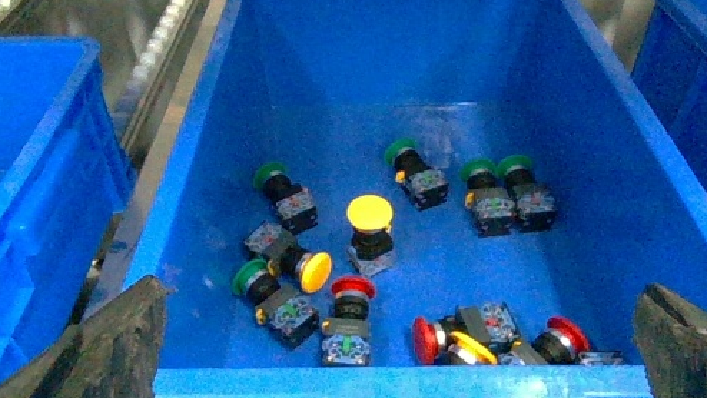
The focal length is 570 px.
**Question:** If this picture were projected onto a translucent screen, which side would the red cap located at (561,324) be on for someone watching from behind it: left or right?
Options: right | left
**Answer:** left

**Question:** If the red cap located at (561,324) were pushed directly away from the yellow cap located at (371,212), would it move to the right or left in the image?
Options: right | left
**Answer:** right

